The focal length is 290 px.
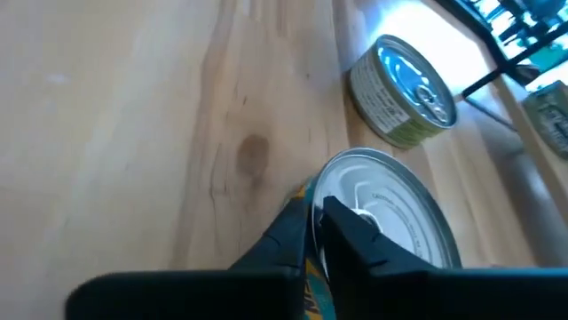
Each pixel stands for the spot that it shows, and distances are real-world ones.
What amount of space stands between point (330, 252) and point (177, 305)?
5.8 cm

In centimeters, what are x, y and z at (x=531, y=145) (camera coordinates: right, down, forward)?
(26.2, -1.7, 31.2)

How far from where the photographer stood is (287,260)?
6.2 cm

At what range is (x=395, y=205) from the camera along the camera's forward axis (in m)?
0.14

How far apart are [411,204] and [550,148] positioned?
286 millimetres

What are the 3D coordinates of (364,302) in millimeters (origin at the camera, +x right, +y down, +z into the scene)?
(16, 30, 61)

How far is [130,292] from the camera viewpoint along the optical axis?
0.04 m

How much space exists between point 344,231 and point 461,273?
0.04m

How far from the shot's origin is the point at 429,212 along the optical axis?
5.86 inches

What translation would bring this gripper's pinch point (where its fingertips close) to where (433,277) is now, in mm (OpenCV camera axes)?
(8, -3, -72)

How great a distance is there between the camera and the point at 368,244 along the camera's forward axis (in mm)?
70

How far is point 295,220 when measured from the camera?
8.4 cm

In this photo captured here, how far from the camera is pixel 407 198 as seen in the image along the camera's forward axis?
0.15 metres

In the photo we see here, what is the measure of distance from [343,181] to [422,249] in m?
0.05

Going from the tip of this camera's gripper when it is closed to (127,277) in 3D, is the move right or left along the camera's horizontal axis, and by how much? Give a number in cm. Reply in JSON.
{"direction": "left", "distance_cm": 3.1}

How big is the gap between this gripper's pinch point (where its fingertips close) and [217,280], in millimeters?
77

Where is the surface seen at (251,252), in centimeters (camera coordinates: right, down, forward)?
(-0.9, 2.1, 6.6)

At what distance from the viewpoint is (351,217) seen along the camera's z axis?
8.7 centimetres

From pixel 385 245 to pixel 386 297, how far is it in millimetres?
20

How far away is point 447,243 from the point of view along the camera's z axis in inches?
5.70

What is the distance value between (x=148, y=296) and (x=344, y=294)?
5.3 centimetres
